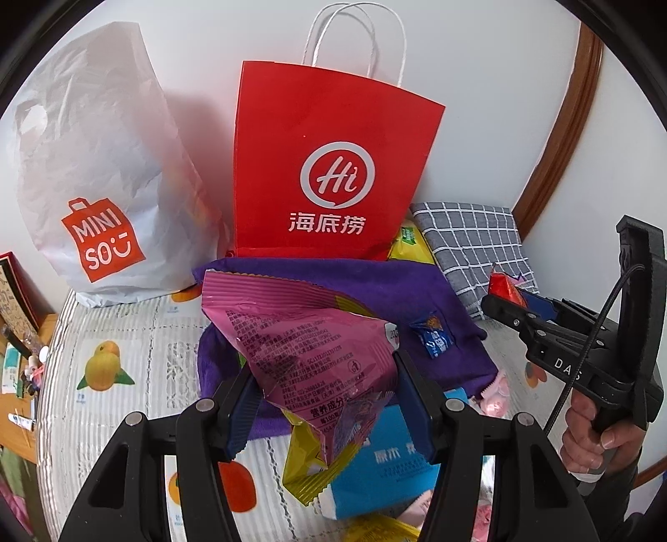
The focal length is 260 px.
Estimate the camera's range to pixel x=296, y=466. About 89 mm from the camera.
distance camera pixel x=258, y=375 92 mm.
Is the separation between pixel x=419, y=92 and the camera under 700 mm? yes
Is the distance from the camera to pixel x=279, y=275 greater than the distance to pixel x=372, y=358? yes
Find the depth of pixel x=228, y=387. The depth is 81 mm.
